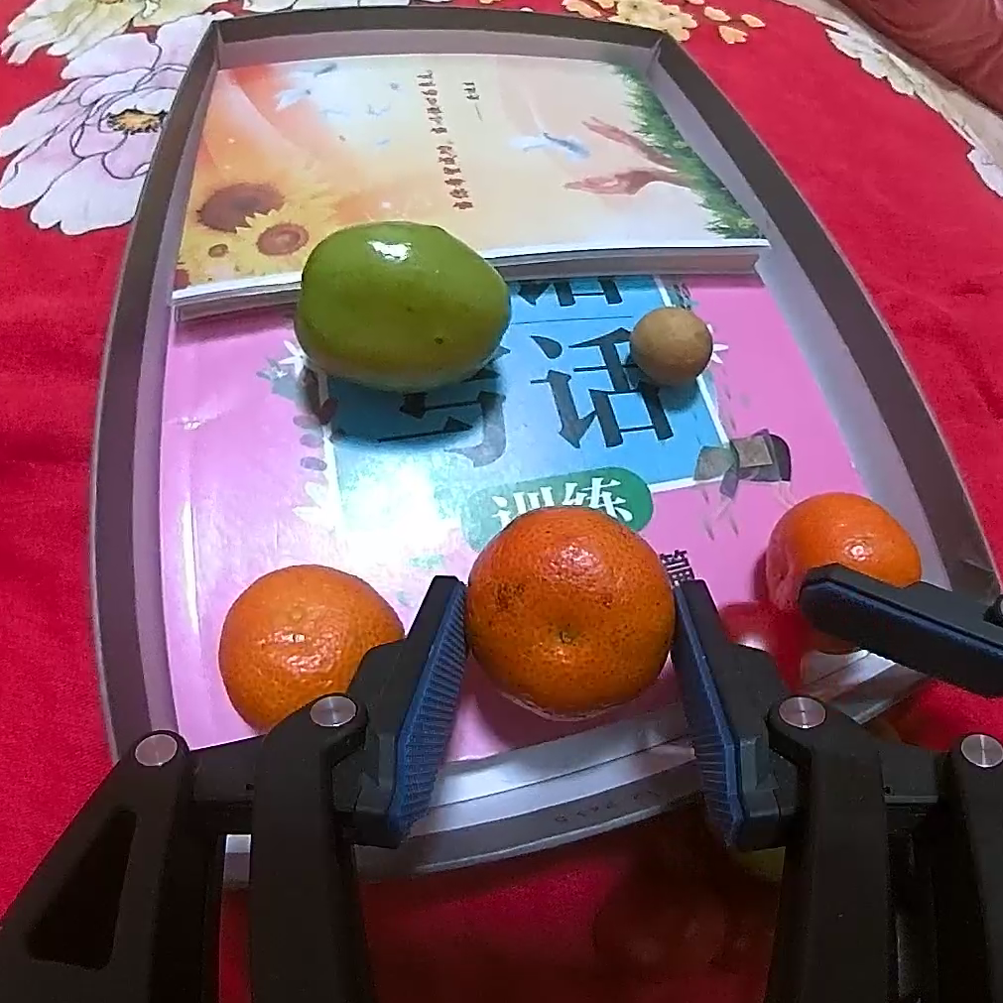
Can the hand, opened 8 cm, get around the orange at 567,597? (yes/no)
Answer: Yes.
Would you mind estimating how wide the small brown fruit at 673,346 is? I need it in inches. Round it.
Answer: Roughly 1 in.
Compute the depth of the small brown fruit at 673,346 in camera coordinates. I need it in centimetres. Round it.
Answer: Roughly 17 cm.
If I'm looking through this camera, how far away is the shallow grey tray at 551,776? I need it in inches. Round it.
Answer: Roughly 5 in.
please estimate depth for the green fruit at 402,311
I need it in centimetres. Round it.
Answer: Roughly 13 cm.
